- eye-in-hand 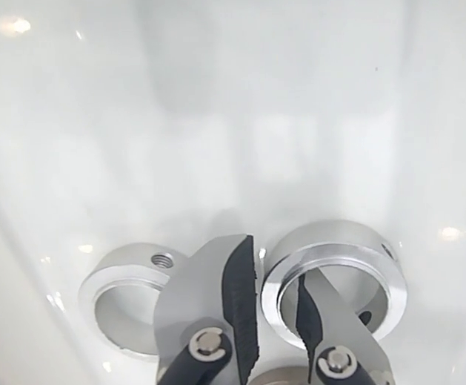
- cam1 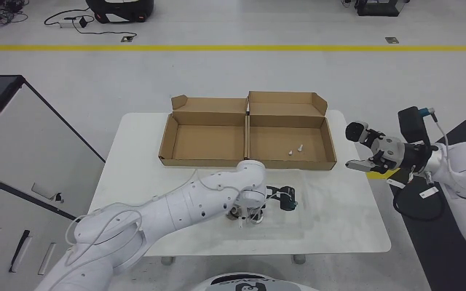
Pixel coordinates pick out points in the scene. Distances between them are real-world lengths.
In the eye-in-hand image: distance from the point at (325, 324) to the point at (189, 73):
8.0 centimetres.
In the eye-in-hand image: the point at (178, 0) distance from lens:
10.1 centimetres.
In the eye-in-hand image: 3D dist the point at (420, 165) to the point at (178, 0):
7.9 centimetres.
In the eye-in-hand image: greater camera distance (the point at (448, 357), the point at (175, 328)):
The point at (448, 357).
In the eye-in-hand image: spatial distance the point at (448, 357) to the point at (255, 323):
9.0 centimetres.
